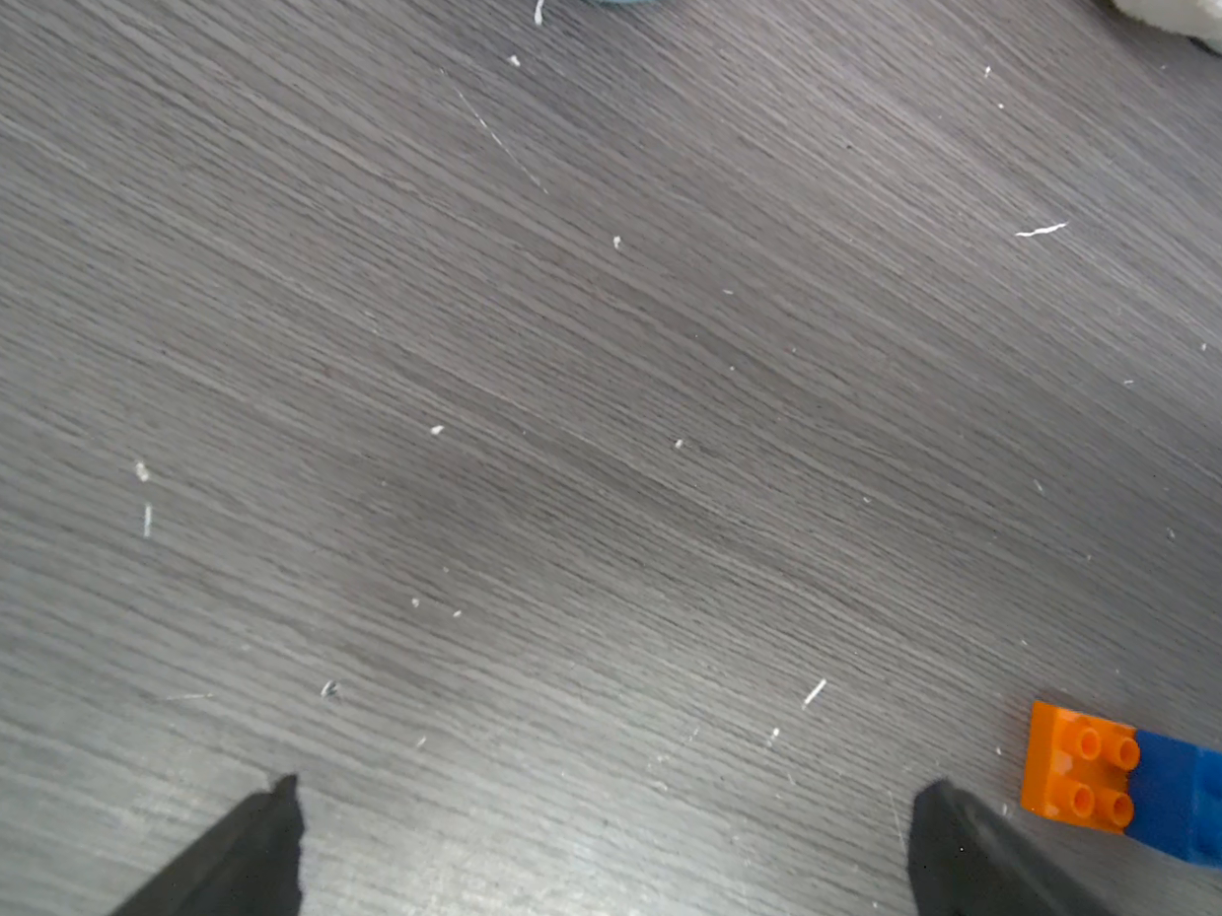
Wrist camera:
If air were blown at the orange brick at (1081, 757) from the photo's middle outward, which way would the orange brick at (1081, 757) be pushed, left or right?
=> right
Turn this picture through a half turn: is the orange brick at (1081, 757) then on the left or right of it?
=> left
